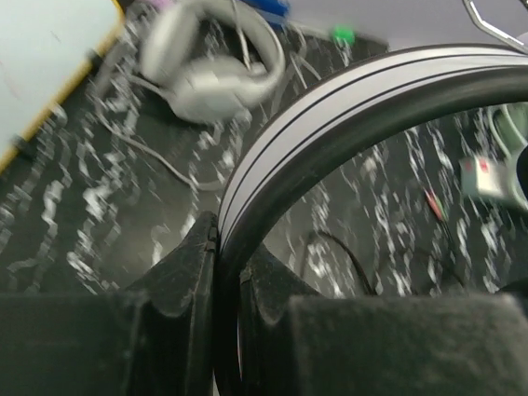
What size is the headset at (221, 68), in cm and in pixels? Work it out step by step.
Real size ≈ 16.8 cm
Opposite edges: (165, 9), (256, 105)
Size in the image = √((256 − 165)² + (105 − 9)²) = 132 px
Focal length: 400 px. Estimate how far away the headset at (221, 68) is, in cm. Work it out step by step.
Distance from the camera = focal length × real size / size in the image = 400 × 16.8 / 132 = 50.9 cm
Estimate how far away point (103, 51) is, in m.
0.573
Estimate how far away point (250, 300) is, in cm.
7.3
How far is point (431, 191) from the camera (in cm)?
64.2
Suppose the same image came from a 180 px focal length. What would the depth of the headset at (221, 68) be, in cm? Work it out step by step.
Distance from the camera = focal length × real size / size in the image = 180 × 16.8 / 132 = 22.9 cm
